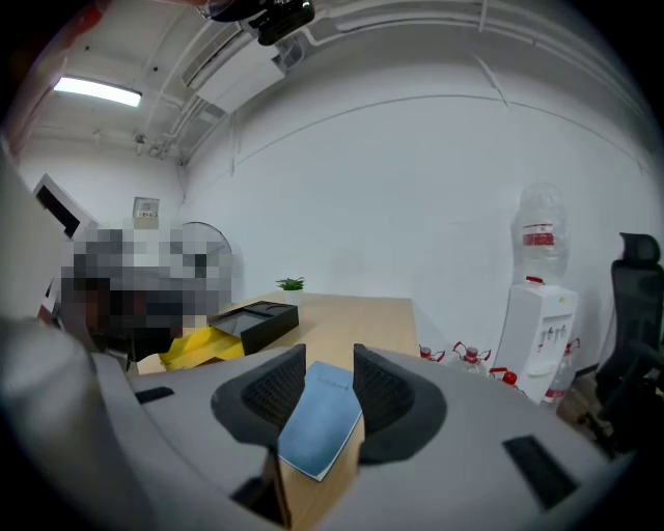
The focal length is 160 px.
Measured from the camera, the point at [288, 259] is 116.8 centimeters away.
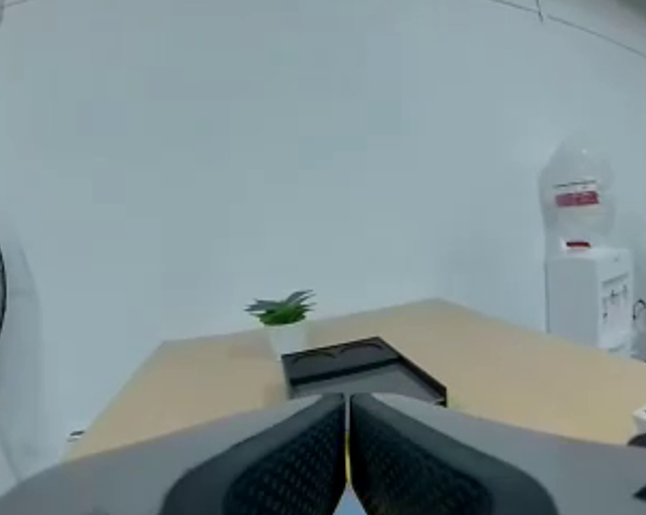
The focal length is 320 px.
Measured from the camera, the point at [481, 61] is 119.7 centimeters away.
